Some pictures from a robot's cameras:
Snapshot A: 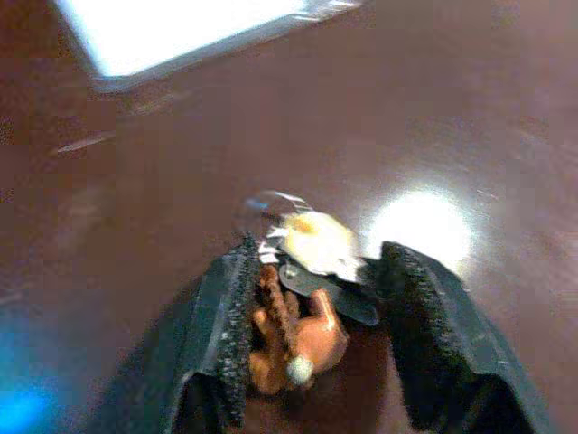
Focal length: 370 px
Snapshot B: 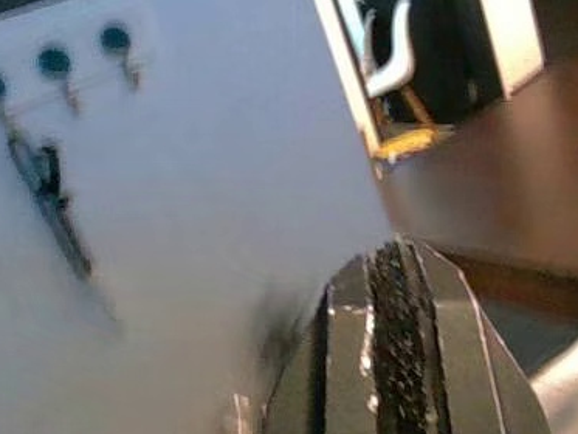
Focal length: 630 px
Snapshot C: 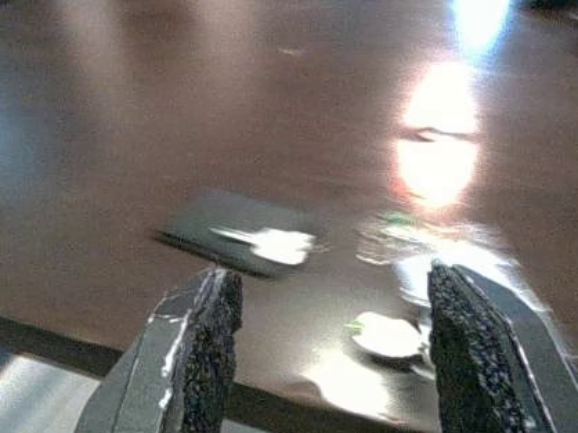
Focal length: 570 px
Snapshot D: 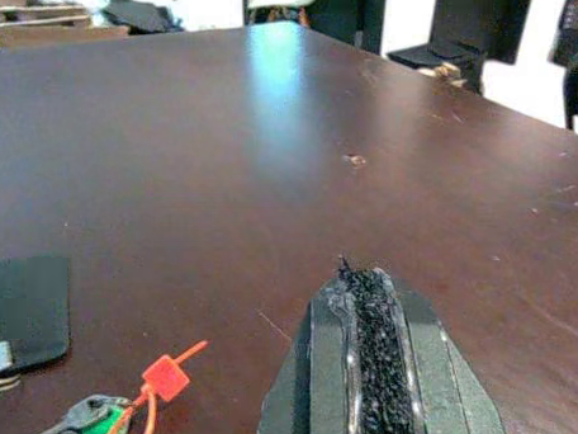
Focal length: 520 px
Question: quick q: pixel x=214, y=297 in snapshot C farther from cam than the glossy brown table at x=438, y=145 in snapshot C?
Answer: no

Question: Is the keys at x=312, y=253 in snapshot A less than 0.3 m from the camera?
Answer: yes

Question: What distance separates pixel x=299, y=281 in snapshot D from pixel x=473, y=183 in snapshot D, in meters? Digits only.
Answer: 0.203

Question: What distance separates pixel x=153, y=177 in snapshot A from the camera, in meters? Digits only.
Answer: 0.120

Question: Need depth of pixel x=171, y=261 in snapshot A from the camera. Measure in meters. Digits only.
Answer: 0.111

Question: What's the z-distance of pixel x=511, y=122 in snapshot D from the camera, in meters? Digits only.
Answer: 0.564

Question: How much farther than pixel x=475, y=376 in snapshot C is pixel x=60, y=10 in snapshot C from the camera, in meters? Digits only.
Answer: 0.742

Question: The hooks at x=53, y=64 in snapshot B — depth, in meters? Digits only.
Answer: 0.359

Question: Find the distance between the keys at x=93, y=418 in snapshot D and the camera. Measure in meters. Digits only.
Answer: 0.233

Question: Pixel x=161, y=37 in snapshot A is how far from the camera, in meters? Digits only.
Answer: 0.139

